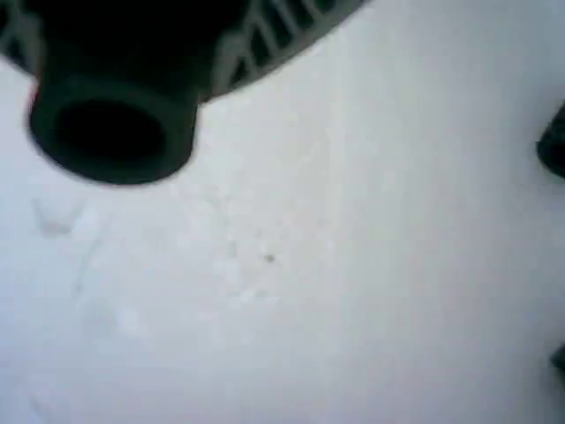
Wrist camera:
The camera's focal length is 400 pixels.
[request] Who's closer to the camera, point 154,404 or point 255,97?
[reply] Point 255,97 is nearer the lens.
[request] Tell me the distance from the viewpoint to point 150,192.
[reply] About 22.8 cm.
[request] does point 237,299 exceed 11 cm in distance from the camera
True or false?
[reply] True.
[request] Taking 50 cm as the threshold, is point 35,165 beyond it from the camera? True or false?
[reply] False.
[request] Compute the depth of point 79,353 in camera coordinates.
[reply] The depth is 25.9 cm.
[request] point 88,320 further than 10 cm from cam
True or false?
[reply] True.
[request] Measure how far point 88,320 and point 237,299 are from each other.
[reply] That's roughly 9.5 cm.
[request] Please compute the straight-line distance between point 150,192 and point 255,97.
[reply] The distance is about 8.1 cm.
